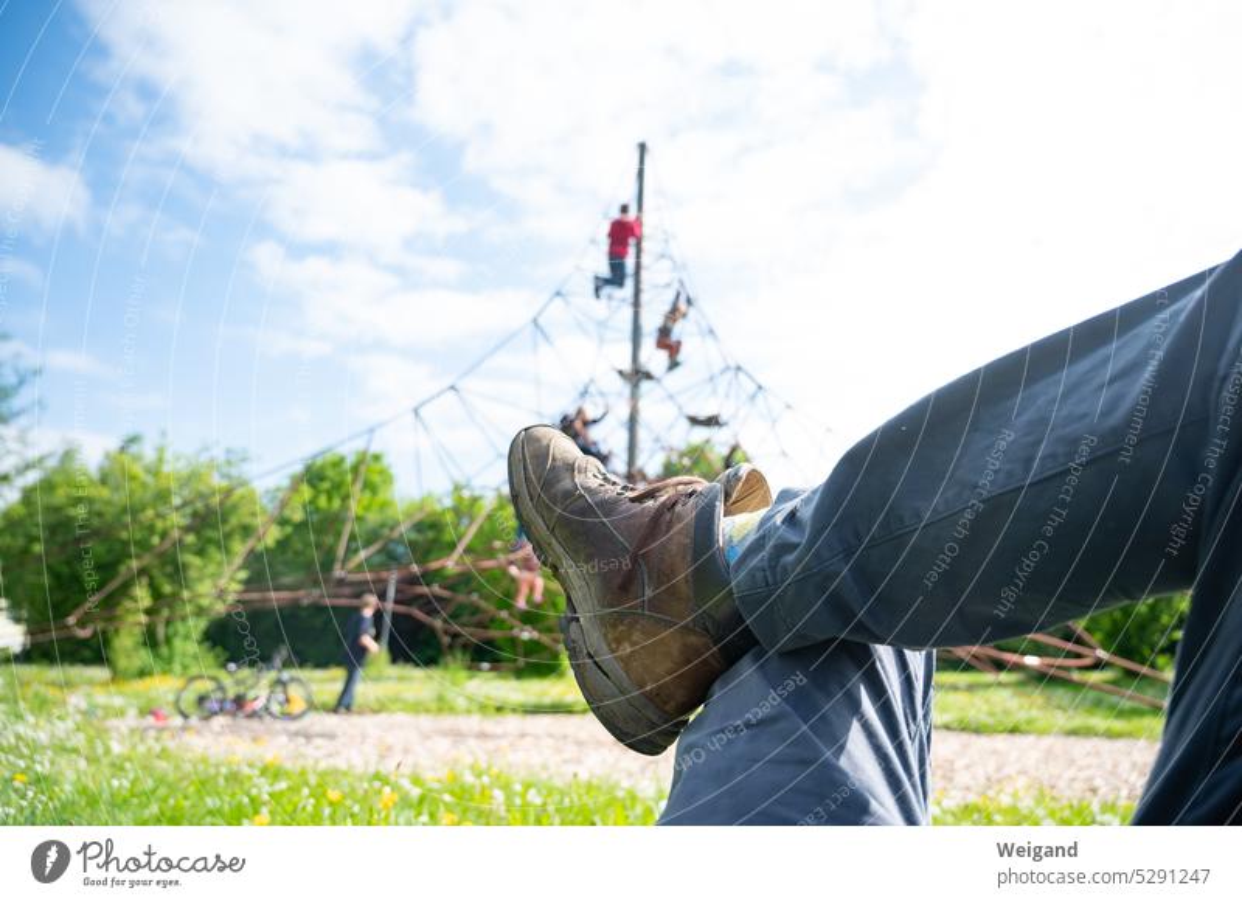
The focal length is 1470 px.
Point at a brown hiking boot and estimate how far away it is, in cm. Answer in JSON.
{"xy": [634, 581], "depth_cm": 124.6}
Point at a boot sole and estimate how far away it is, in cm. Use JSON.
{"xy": [589, 638], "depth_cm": 127.2}
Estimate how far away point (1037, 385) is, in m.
1.038
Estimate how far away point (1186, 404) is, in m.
0.968
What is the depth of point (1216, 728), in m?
0.976
